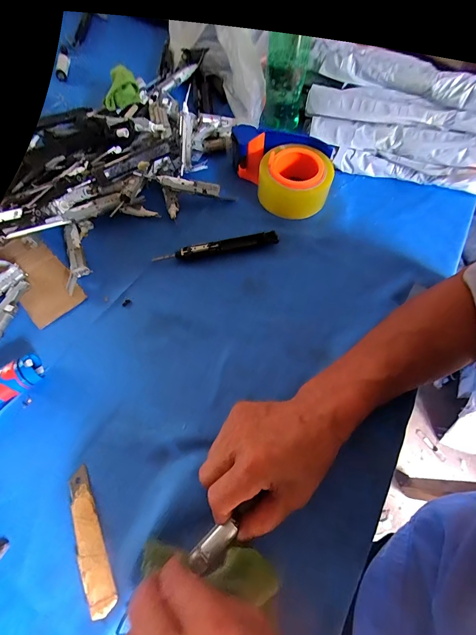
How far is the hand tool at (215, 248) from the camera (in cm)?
40.1
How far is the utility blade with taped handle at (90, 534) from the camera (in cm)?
26.2
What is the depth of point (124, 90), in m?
0.488
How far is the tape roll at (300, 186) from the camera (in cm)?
43.1
